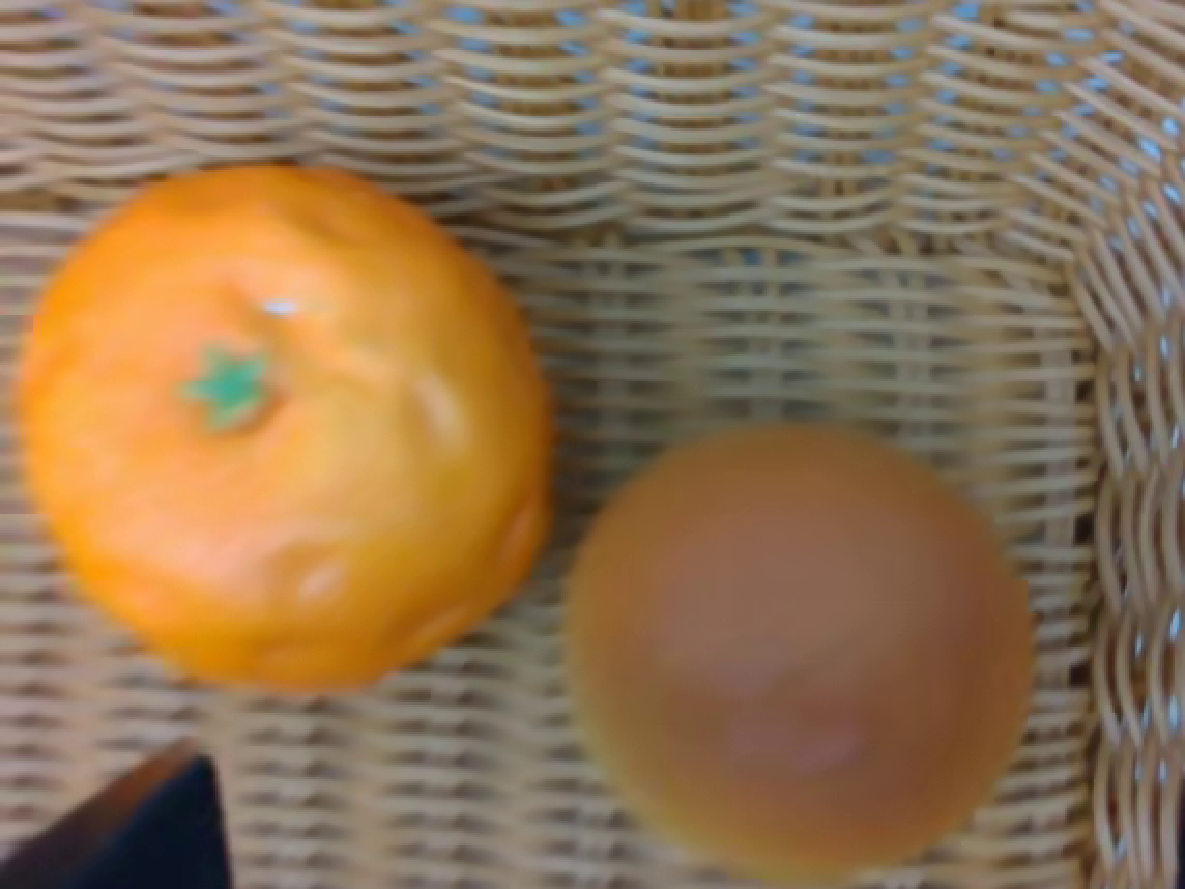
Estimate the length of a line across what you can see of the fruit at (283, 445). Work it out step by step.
Real size ≈ 7.3 cm
Endpoints: (283, 166), (283, 689)
Size in the image = 689 − 166 = 523 px
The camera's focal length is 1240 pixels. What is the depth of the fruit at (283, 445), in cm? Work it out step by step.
Depth = focal length × real size ÷ size in the image = 1240 × 7.3 ÷ 523 = 17.3 cm
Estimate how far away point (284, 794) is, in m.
0.22
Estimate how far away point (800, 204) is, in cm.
21.1
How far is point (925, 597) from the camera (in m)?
0.17
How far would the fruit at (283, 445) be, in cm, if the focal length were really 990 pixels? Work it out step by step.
Depth = focal length × real size ÷ size in the image = 990 × 7.3 ÷ 523 = 13.8 cm
